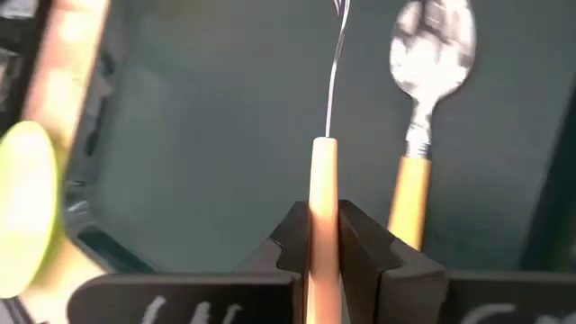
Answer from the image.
gripper lateral delta to the spoon at [428, 54]: 66 mm right
fingertip distance (the orange-handled fork at [326, 180]): 17 mm
the spoon at [428, 54] z distance from camera: 157 mm
